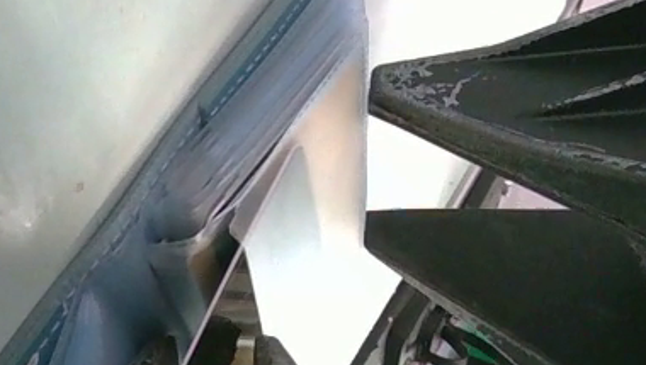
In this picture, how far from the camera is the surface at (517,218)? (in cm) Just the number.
21.1
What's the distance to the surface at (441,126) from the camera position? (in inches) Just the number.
6.6
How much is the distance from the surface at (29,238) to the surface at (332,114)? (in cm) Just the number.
7.1
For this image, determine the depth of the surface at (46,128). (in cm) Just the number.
9.5
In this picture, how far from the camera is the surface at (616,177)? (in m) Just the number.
0.144
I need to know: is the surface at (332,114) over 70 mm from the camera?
Yep
